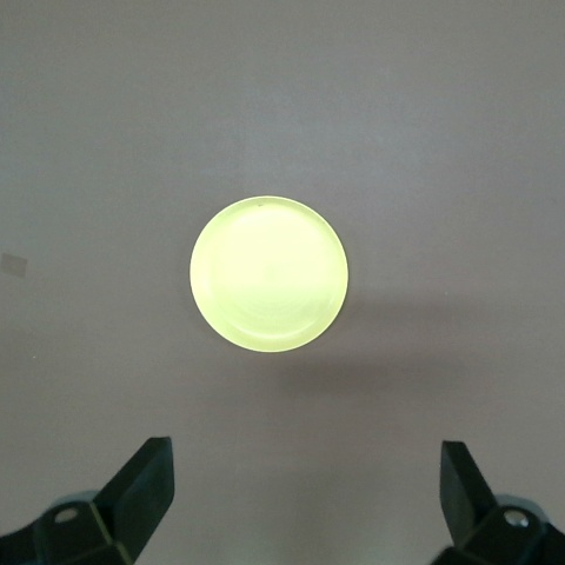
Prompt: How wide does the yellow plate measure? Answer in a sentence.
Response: That'd be about 7 inches.

